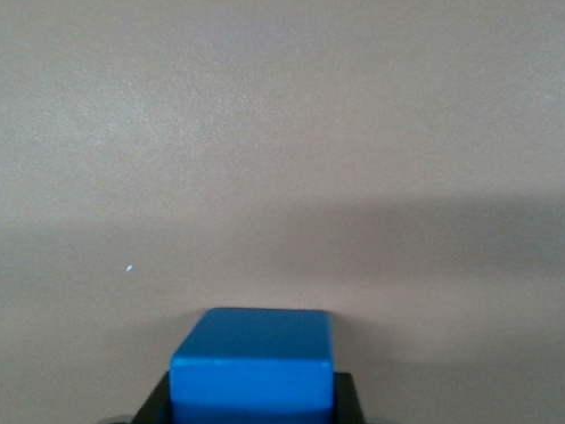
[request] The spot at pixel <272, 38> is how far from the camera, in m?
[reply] 0.163 metres, roughly.
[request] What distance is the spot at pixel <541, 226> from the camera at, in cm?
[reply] That's 15.9 centimetres.
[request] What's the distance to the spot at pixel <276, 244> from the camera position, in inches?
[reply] Looks like 6.7 inches.
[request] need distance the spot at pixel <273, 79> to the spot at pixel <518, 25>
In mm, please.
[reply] I'd say 88 millimetres.
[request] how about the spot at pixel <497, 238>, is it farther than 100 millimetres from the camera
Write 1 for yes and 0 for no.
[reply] 1
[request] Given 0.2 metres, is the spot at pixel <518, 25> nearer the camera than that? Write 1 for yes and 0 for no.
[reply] 1
